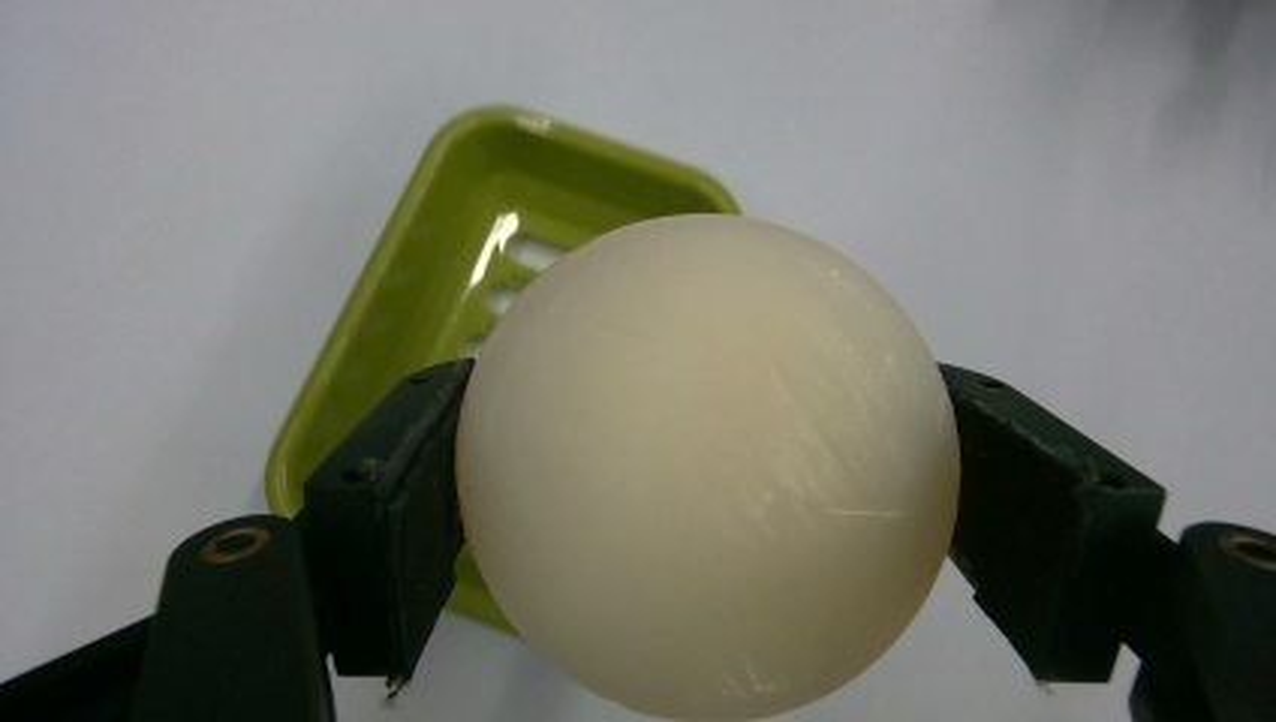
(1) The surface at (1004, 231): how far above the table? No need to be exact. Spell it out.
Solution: zero centimetres
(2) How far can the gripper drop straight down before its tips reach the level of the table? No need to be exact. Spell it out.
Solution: nine centimetres
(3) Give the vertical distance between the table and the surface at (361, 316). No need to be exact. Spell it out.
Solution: four centimetres
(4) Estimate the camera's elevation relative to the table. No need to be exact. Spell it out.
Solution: twenty centimetres
